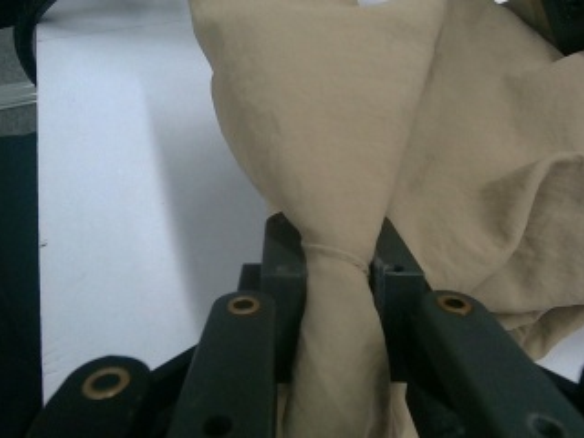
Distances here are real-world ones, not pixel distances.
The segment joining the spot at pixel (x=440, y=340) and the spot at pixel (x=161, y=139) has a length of 18 cm.
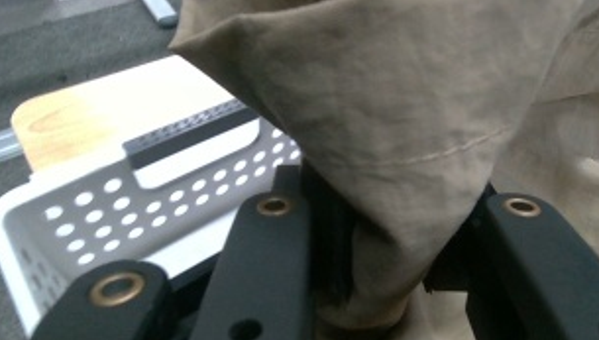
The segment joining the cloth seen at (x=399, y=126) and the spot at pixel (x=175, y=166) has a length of 21 cm.
